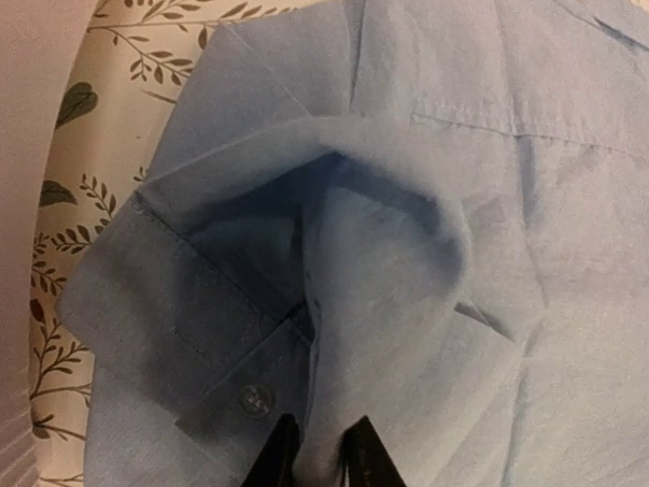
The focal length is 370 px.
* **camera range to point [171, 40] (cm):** 13.6
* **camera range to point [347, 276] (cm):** 10.8
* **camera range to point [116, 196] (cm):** 12.7
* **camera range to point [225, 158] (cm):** 10.8
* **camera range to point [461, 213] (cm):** 13.3
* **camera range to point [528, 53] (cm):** 14.7
